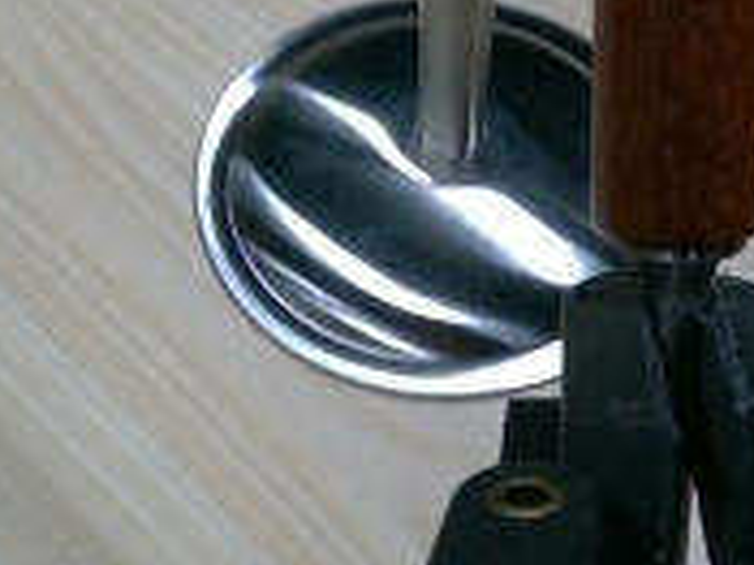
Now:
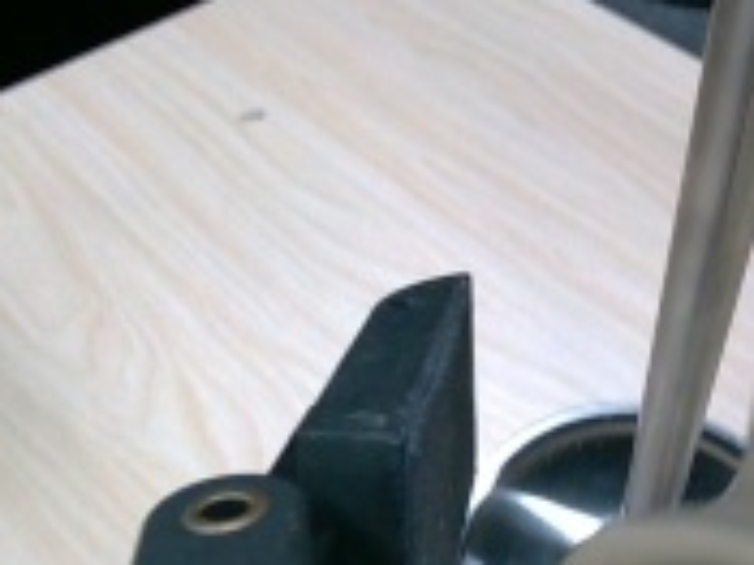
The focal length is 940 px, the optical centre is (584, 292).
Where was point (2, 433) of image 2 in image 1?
out of view
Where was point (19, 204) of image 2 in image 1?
out of view
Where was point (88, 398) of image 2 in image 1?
out of view
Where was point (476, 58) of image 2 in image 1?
out of view
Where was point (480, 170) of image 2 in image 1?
out of view
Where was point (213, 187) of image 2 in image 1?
out of view
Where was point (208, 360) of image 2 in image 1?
out of view
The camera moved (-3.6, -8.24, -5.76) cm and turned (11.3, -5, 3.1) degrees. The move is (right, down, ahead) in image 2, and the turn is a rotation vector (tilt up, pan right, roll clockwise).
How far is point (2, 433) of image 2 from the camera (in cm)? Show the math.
In image 1: out of view, so can't triangulate
Depth by eye ≈ 37.6 cm
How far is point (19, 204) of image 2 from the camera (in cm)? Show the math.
In image 1: out of view, so can't triangulate
Depth by eye ≈ 45.8 cm
